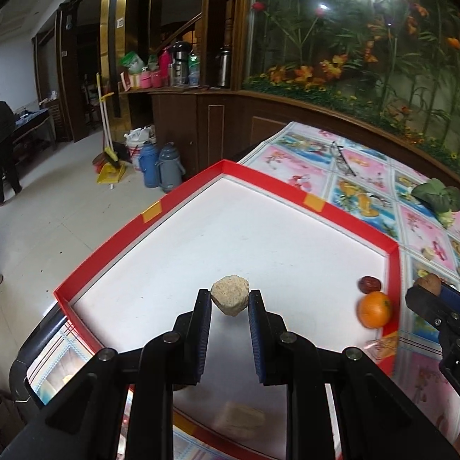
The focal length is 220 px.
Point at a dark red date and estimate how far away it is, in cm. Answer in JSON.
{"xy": [369, 284], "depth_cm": 17.7}
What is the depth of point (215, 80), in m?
1.17
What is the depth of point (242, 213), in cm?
24.3
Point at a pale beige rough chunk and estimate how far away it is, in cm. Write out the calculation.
Pixel: (230, 295)
Edge pixels: (216, 306), (247, 280)
Apparent span = √((247 - 216)² + (306 - 280)²) = 40 px
Actual span ≈ 2.2 cm
Distance from the camera = focal length × actual span / apparent span = 220 × 2.2 / 40 = 12.1 cm
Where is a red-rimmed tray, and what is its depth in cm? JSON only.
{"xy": [266, 184], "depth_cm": 26.5}
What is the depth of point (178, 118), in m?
1.24
